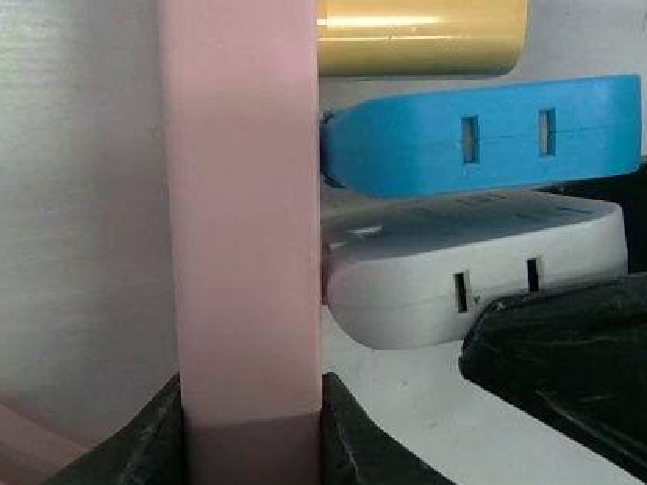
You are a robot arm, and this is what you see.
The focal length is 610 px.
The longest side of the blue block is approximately 2.1 inches.
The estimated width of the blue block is 0.6 inches.
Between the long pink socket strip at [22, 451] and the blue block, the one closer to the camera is the blue block.
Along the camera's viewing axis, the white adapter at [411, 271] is 3.9 inches out.
